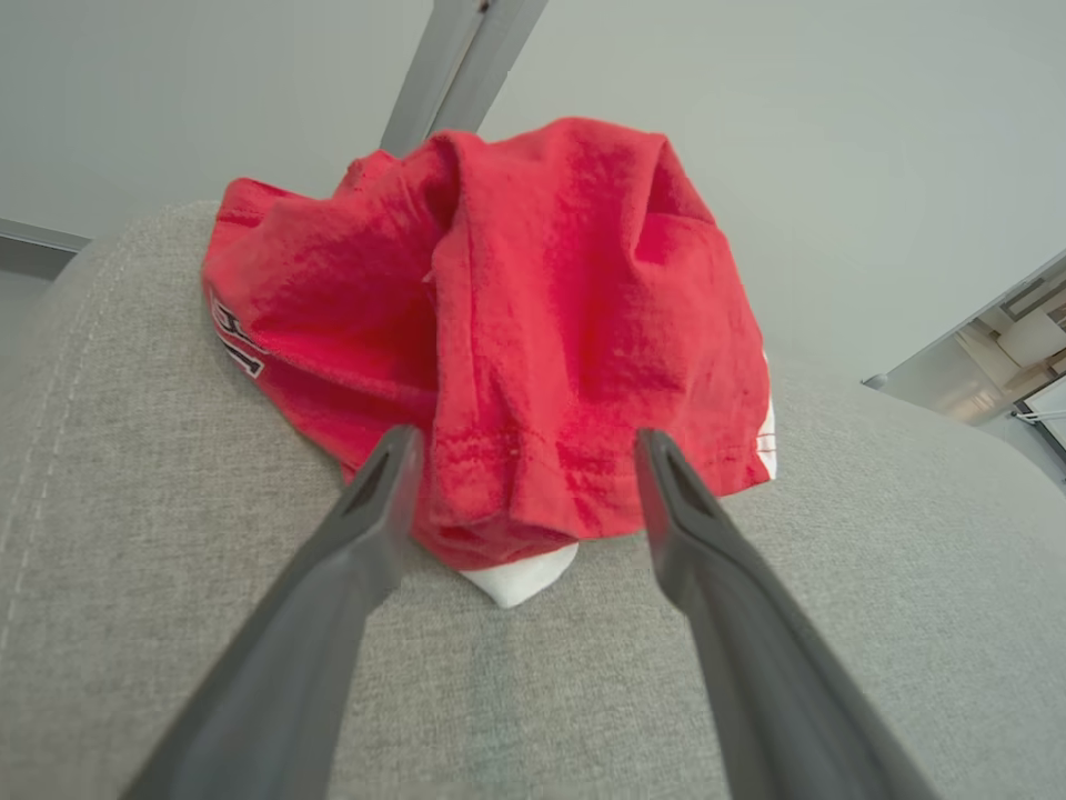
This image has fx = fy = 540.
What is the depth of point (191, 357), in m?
0.18
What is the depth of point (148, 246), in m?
0.22
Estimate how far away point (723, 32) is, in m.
0.48
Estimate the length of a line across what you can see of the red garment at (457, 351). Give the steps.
Real size ~ 14.9 cm
Edge pixels: (268, 395), (741, 286)
Size in the image = sqrt((741 - 268)**2 + (395 - 286)**2) = 485 px
